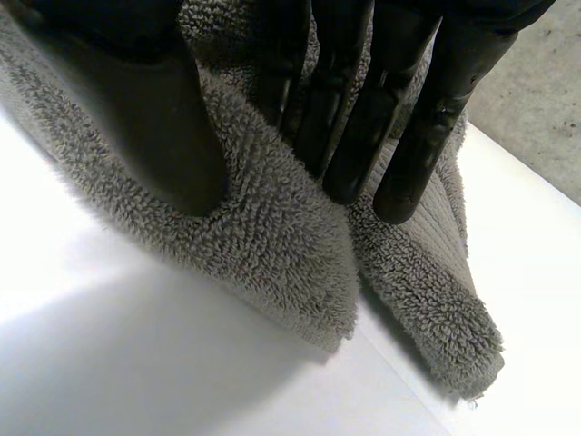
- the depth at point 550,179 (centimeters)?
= 53.5
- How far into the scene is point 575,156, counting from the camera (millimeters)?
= 512
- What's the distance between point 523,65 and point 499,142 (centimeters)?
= 11.3
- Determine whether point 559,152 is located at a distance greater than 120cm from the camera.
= No
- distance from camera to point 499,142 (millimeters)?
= 566
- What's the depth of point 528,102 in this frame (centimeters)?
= 53.2
